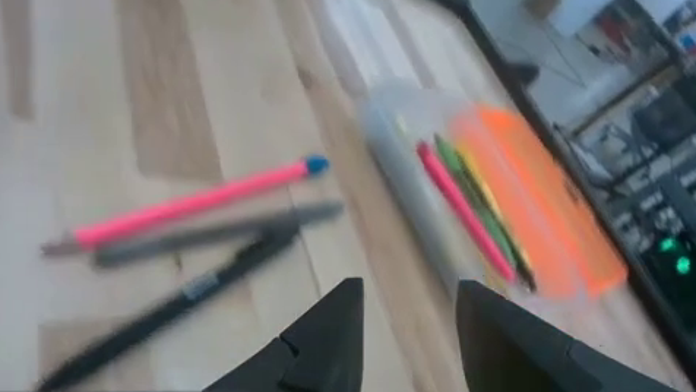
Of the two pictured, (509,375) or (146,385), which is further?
(146,385)

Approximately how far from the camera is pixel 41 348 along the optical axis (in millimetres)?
173

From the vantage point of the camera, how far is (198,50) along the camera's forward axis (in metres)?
0.329

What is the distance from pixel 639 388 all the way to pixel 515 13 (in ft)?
18.351

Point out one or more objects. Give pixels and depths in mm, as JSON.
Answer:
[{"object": "pencils", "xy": [190, 201], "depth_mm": 245}]

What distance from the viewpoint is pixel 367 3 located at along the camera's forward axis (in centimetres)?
56.9

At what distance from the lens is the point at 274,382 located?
60 mm

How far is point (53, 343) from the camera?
17.6 cm

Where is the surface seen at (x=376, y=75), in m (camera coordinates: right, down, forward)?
(0.029, -0.118, 0.471)

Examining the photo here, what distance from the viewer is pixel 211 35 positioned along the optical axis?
348 mm

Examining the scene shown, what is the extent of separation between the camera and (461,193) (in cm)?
40.6

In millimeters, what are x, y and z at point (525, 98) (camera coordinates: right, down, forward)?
(258, -140, 683)

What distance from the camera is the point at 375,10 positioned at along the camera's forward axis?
56.9 centimetres

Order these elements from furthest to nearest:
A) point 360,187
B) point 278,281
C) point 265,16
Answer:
point 265,16
point 360,187
point 278,281

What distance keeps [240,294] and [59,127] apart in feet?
0.384

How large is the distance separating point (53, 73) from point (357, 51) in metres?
0.289

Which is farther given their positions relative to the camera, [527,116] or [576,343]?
[527,116]

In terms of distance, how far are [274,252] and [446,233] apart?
126 millimetres
